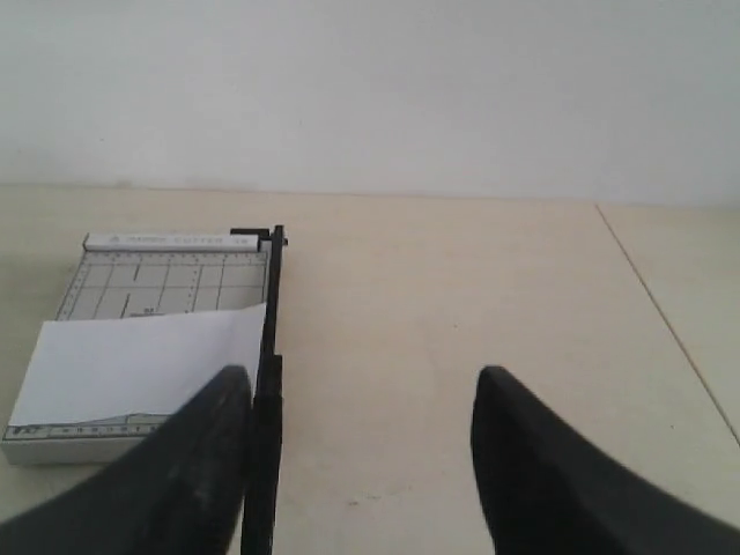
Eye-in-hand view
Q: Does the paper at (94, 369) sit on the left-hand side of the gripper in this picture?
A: Yes.
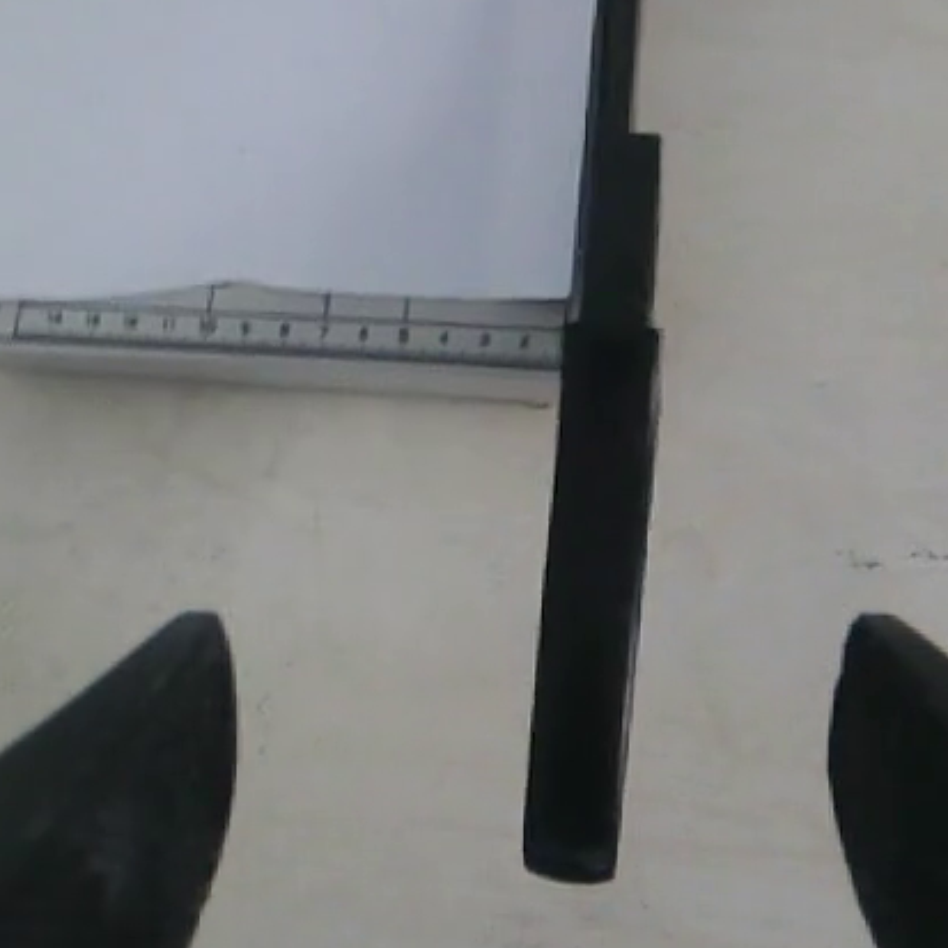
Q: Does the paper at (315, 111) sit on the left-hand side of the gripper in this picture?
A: Yes.
